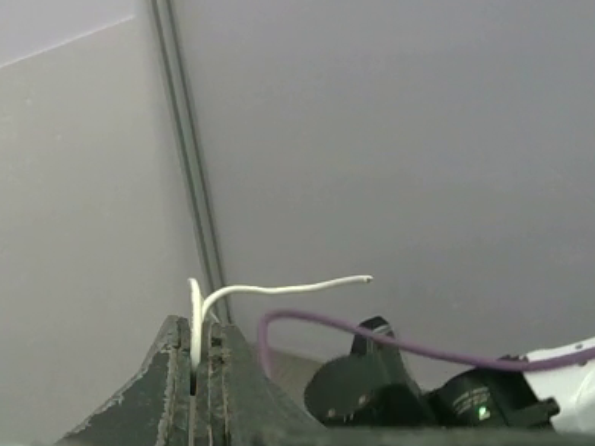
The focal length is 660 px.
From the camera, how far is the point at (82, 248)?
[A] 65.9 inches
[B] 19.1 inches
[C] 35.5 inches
C
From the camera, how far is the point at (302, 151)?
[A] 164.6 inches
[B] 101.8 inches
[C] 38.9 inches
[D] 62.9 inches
C
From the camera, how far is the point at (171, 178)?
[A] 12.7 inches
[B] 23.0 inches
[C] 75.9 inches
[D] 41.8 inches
D
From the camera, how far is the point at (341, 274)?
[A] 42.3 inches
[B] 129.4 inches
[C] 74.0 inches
A
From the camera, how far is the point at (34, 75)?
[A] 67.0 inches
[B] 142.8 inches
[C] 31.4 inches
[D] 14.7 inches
C
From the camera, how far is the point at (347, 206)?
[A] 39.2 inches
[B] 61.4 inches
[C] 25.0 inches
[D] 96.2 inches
A
